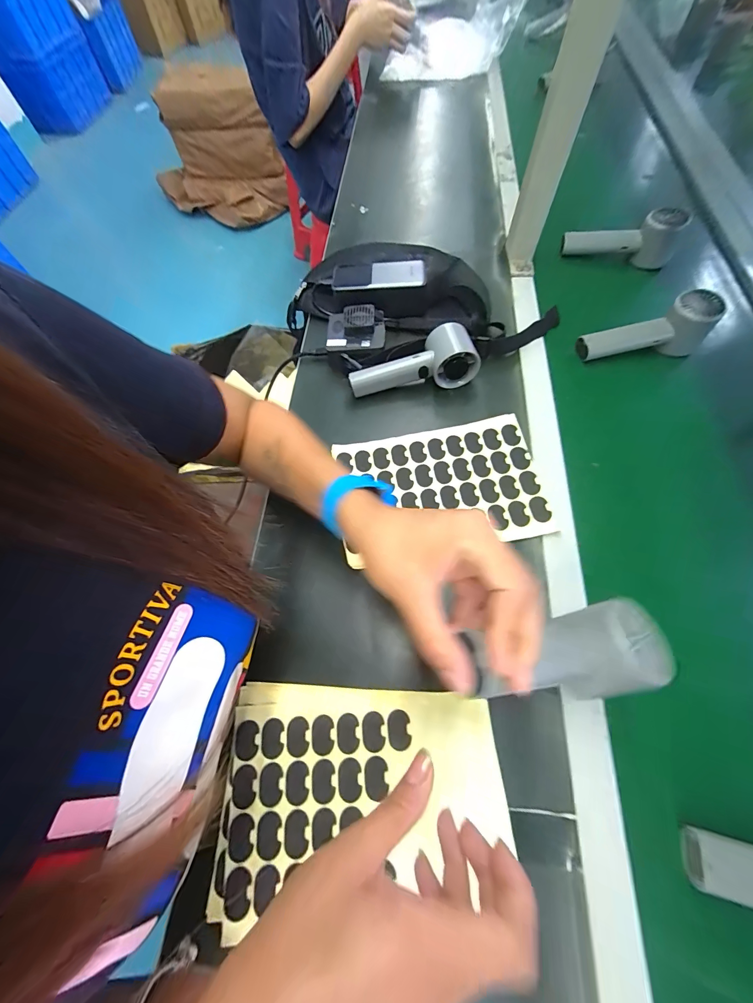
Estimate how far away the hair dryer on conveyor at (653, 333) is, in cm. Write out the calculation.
Edge pixels: (582, 361), (724, 300)
Real size ≈ 19.9 cm
Size in the image = √((724 - 582)² + (361 - 300)²) = 155 px
Focal length ≈ 350 px
Depth = focal length · real size / size in the image = 350 · 19.9 / 155 = 44.9 cm
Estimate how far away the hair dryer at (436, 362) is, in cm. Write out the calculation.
Edge pixels: (356, 398), (470, 338)
Real size ≈ 16.3 cm
Size in the image = √((470 - 356)² + (398 - 338)²) = 129 px
Depth = focal length · real size / size in the image = 350 · 16.3 / 129 = 44.2 cm
